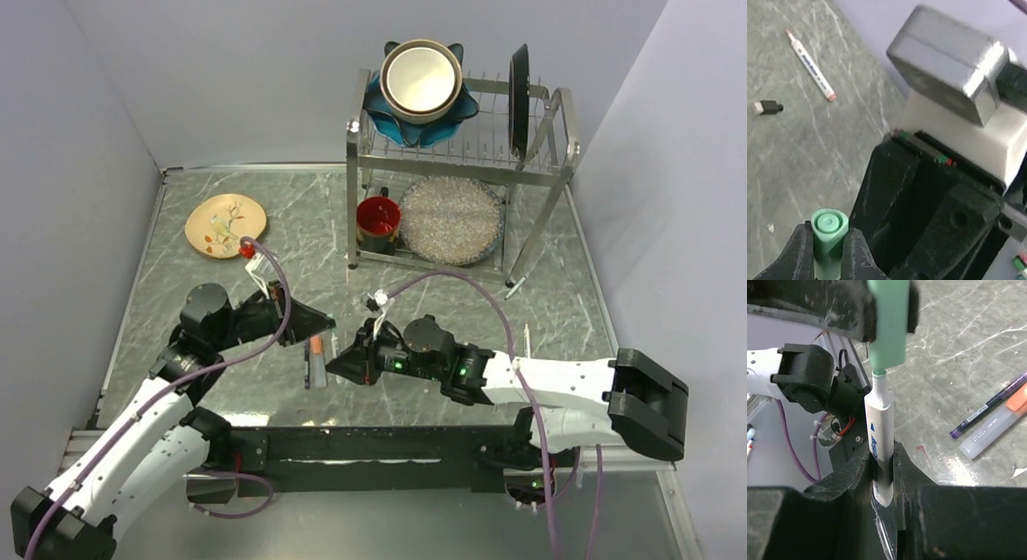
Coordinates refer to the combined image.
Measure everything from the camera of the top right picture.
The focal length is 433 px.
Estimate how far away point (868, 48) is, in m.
0.746
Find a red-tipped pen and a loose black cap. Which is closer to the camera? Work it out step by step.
Red-tipped pen: pixel (811, 65), depth ≈ 58.9 cm
Loose black cap: pixel (768, 107), depth ≈ 49.1 cm
Compare the depths: 49.1 < 58.9
Closer to the camera: loose black cap
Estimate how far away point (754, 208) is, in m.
0.436
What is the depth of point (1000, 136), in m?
0.178
